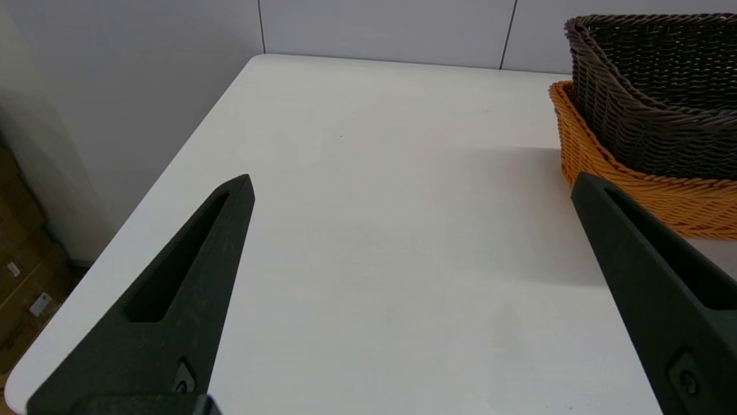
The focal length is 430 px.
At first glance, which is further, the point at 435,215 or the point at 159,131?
the point at 159,131

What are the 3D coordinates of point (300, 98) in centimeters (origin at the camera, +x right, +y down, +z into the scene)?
(-9.4, -15.1, 59.2)

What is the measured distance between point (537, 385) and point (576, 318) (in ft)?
0.245

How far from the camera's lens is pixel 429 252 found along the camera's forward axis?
1.248 feet

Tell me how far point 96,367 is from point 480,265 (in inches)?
13.24

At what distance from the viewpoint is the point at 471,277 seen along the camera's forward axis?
36.0 cm

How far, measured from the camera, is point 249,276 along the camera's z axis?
0.352 meters

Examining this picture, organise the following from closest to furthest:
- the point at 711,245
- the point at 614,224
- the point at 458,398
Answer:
the point at 614,224 → the point at 458,398 → the point at 711,245

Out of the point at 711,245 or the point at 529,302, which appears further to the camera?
the point at 711,245

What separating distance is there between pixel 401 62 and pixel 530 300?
486 millimetres

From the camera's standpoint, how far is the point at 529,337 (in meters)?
0.317

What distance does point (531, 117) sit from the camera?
584mm

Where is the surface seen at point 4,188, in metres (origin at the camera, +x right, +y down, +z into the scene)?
(-0.832, -0.045, 1.005)

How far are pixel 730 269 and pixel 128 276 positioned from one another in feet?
1.694

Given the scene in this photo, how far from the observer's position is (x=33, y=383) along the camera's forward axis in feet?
0.903

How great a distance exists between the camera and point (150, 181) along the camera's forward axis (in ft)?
3.043

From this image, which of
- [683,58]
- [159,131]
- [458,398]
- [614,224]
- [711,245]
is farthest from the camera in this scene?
[159,131]

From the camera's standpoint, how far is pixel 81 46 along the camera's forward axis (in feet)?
2.407

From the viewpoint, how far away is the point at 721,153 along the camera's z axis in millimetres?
317

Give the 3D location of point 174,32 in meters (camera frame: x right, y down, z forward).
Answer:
(-0.315, -0.286, 0.703)

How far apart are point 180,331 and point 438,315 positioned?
275mm

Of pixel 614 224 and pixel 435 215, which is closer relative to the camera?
pixel 614 224

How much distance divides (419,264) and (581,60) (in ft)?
0.810
